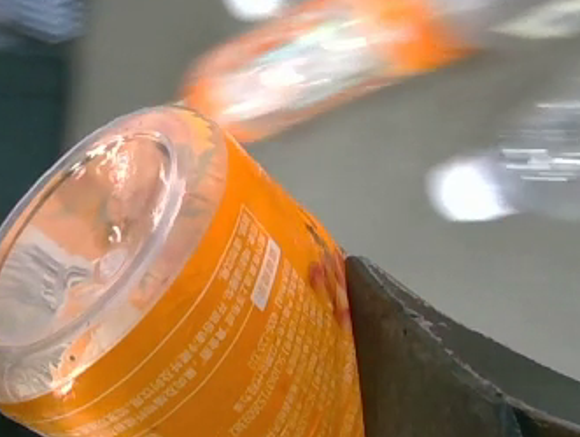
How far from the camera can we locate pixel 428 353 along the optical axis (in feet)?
0.32

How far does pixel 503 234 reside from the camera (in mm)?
370

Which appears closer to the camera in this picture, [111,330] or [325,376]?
[111,330]

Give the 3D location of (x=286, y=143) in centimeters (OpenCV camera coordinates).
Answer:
(-0.3, -5.0, 45.6)

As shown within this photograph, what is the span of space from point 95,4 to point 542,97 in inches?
15.60

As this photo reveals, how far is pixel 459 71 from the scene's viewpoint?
376mm

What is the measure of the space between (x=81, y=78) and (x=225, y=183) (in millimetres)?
534

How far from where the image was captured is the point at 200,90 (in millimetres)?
413

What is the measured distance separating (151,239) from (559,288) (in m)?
0.29

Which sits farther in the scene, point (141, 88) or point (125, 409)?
point (141, 88)

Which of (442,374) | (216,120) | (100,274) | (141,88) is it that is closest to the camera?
(442,374)

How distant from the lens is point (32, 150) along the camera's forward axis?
0.60m

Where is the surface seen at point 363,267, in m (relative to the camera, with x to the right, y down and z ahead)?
(0.014, 0.009, 0.136)

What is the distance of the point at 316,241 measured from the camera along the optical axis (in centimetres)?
13.7

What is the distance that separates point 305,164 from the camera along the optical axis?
0.45m

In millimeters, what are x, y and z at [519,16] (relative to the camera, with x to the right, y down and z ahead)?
(89, -80, 281)

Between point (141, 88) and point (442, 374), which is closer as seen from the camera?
point (442, 374)

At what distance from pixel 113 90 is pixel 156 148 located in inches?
18.60

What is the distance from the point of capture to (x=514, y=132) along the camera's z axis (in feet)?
1.18

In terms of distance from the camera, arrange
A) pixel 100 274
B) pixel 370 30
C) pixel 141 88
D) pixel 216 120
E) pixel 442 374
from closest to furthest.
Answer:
pixel 442 374, pixel 100 274, pixel 370 30, pixel 216 120, pixel 141 88

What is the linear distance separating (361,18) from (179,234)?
0.840 ft

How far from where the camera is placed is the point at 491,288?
37.6 centimetres

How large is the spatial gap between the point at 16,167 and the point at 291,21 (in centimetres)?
33.9
